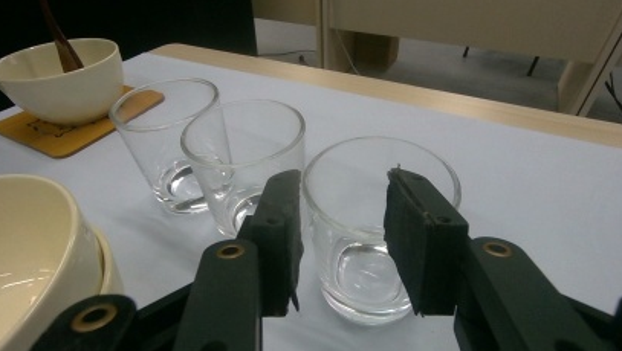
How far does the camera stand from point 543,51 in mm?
1312

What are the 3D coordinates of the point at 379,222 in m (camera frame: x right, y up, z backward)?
(0.043, -0.029, -0.209)

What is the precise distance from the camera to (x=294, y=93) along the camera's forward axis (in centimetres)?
41.4

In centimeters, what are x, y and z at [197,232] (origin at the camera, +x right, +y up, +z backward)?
(-8.4, -4.3, -24.9)

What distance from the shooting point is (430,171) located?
170 mm

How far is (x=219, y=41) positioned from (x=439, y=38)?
0.998 m

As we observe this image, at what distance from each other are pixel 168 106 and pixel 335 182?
0.161m

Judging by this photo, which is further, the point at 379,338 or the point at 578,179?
the point at 578,179

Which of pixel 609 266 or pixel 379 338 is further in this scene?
pixel 609 266

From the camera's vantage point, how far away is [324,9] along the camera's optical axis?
1627 millimetres

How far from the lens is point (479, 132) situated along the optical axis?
33.2 centimetres

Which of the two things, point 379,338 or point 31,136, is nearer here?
point 379,338

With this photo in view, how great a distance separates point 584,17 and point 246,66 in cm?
133.4

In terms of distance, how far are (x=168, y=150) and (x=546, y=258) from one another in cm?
26.1

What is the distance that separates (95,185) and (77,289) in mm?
202

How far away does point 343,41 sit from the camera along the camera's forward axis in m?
1.881

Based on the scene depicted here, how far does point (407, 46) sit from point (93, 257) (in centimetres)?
251.4

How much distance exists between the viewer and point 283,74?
51.0 cm

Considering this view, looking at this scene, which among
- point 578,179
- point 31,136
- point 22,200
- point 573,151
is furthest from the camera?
point 31,136

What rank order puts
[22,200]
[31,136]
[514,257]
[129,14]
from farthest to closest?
[129,14] > [31,136] > [22,200] > [514,257]

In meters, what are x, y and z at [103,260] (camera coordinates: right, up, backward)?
(-0.097, -0.040, -0.156)

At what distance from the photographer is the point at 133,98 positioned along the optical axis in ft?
0.807

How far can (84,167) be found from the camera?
319 mm
